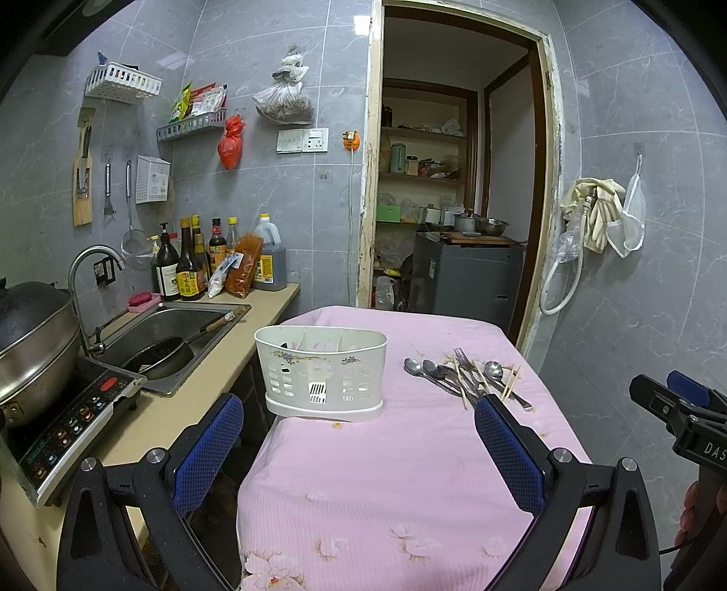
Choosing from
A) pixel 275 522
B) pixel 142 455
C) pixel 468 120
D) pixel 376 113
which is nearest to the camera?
pixel 275 522

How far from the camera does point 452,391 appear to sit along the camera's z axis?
478 mm

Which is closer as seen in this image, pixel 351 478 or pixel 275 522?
pixel 275 522

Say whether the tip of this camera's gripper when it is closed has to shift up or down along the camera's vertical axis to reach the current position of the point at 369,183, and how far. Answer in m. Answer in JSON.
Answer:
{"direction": "up", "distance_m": 0.479}

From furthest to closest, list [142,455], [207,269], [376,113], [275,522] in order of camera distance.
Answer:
[207,269] > [376,113] > [142,455] > [275,522]

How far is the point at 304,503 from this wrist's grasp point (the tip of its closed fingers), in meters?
0.227

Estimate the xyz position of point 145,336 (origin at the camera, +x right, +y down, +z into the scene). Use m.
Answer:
(-0.640, 0.060, 0.657)

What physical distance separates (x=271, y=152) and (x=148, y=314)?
0.668 meters

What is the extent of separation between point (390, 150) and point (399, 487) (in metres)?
2.240

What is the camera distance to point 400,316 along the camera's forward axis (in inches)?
27.99

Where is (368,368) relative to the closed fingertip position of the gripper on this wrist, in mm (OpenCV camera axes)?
(13, 35, 243)

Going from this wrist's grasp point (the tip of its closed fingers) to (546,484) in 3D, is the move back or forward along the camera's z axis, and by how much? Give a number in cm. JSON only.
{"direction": "back", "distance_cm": 7.6}

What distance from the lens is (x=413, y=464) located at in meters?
0.328

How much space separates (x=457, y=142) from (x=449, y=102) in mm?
378

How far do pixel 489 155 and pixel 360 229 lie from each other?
151.4 cm

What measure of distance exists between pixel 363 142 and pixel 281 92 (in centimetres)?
32.7

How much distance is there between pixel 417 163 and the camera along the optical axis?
6.435ft

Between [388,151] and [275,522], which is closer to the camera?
[275,522]

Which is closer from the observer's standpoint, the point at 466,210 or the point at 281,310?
the point at 281,310

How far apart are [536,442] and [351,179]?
922 millimetres

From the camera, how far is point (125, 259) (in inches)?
25.81

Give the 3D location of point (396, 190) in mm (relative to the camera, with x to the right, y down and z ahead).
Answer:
(304, -1023, 2090)

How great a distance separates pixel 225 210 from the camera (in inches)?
34.73

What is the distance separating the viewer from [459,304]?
1393mm

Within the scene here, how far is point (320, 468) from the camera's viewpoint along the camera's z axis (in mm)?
316

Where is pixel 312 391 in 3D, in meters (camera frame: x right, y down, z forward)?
(-0.066, 0.105, 0.382)

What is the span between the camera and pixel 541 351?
3.454 ft
